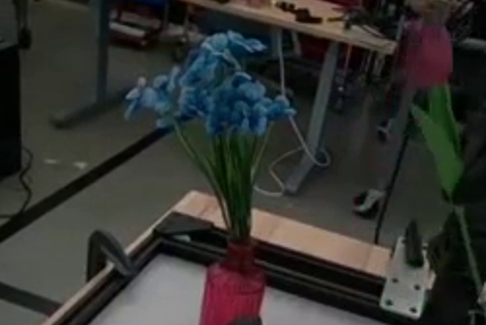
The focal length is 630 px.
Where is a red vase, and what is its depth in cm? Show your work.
Position in the image: (236, 275)
Edge pixels: (205, 288), (261, 298)
Span in pixels = √((261 − 205)² + (298 − 288)²) = 57 px
Actual span ≈ 5.5 cm
Distance = focal length × actual span ÷ span in pixels = 630 × 5.5 ÷ 57 = 60.8 cm
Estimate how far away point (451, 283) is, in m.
0.72
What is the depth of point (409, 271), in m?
0.83
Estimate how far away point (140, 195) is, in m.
2.69
